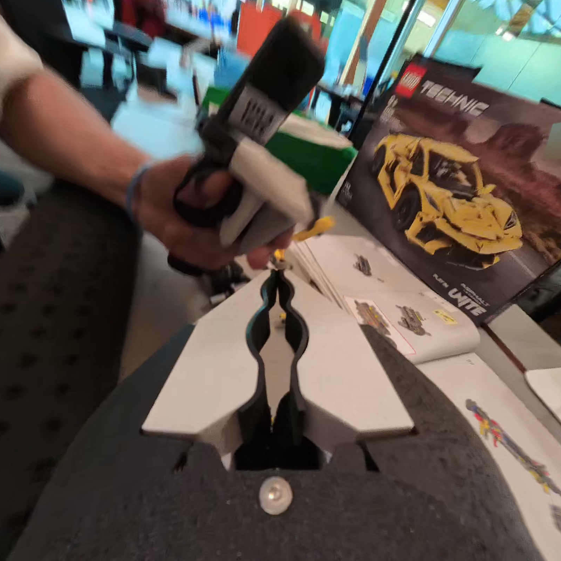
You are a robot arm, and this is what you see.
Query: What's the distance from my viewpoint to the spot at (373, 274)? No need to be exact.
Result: 45 cm
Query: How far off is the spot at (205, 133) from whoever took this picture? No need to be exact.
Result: 17 cm
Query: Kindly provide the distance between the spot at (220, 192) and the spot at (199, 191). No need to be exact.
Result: 2 cm
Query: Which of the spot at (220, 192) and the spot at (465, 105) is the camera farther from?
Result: the spot at (465, 105)
